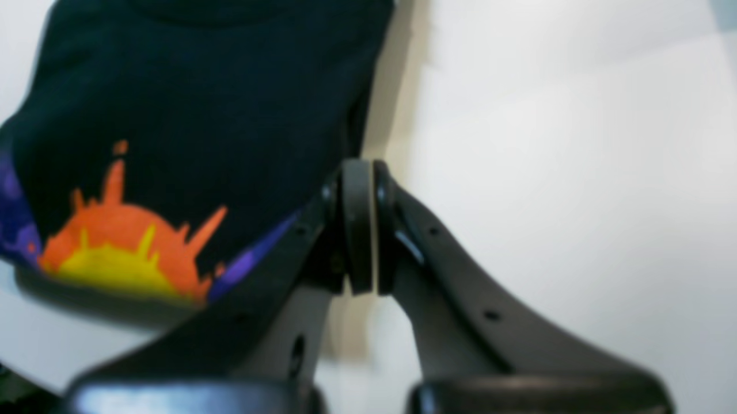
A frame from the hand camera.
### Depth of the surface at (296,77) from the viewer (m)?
approximately 0.186 metres

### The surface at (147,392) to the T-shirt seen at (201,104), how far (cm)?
approximately 18.3 centimetres

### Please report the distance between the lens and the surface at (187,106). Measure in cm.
approximately 18.5 centimetres

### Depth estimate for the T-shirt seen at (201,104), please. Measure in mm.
approximately 184 millimetres

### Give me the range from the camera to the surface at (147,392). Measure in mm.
approximately 38 millimetres

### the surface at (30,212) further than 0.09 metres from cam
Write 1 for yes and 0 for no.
1

